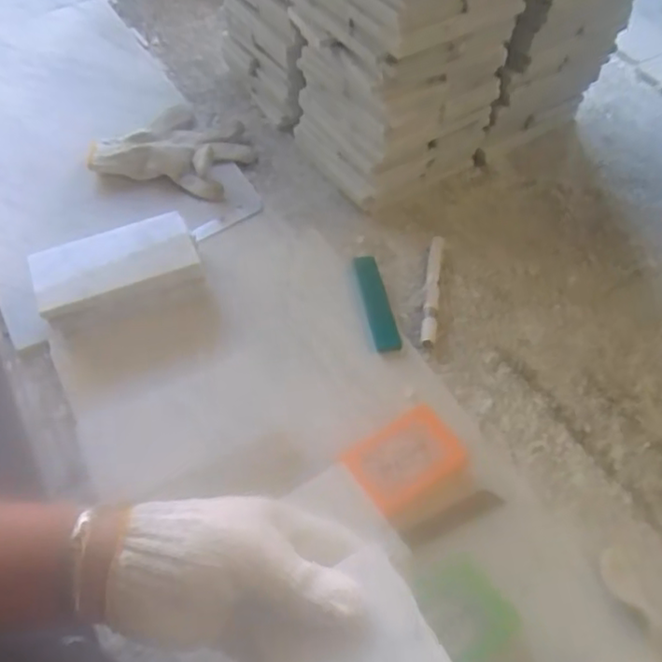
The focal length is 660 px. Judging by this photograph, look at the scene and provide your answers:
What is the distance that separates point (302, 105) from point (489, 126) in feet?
0.713

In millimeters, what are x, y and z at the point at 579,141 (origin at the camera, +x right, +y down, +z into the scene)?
(301, -231, 817)

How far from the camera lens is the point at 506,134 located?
79.2 cm

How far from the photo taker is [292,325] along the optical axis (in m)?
0.645

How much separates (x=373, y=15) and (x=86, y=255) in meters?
0.351

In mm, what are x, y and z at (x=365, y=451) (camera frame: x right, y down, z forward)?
(26, 95, 525)

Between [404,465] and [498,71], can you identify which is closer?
[404,465]

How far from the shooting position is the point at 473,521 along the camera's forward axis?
0.526 meters

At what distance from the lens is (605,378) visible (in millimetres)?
622

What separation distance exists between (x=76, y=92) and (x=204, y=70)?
0.178 meters

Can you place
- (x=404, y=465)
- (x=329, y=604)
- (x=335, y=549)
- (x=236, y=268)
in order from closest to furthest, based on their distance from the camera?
(x=329, y=604)
(x=335, y=549)
(x=404, y=465)
(x=236, y=268)

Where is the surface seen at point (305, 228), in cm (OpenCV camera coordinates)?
(-2.9, -11.4, 72.9)

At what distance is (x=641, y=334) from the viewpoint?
0.655m

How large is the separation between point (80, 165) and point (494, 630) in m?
0.664

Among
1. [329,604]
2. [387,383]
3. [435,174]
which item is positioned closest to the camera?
[329,604]

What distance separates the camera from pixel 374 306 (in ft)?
2.119

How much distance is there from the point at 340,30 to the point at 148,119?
30.0 cm

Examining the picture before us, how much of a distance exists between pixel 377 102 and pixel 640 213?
0.333 metres

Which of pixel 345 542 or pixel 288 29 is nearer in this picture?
pixel 345 542

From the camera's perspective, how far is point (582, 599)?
0.499m

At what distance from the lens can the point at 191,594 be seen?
308mm

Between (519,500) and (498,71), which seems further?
(498,71)

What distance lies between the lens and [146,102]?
0.848 metres
